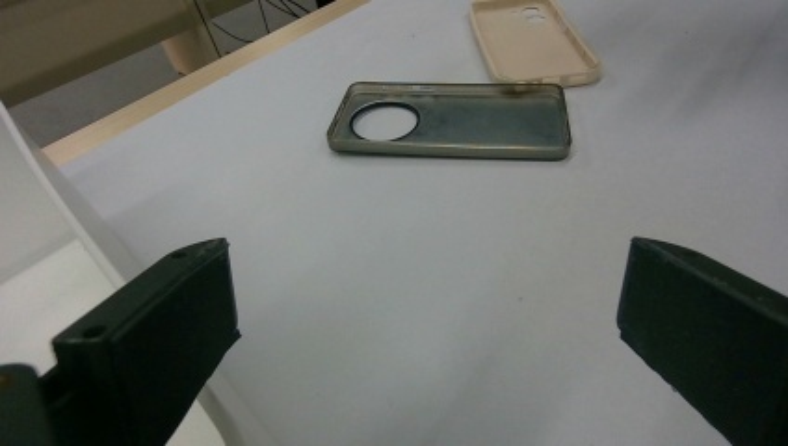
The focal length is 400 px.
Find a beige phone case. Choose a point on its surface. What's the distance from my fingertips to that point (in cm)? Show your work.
Where the fingertips would meet: at (427, 250), depth ≈ 11.4 cm
Beige phone case: at (534, 51), depth ≈ 35.7 cm
Forward = object depth - fingertip depth = 35.7 - 11.4 = 24.3 cm
Right of the fingertips ≈ 11.6 cm
Down from the fingertips ≈ -16.1 cm
Straight-line distance = √(forward² + right² + down²) = √(24.3² + 11.6² + (-16.1)²) = 31.4 cm
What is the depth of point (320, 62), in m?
0.401
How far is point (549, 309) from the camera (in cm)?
19.2
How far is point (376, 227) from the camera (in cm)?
24.1
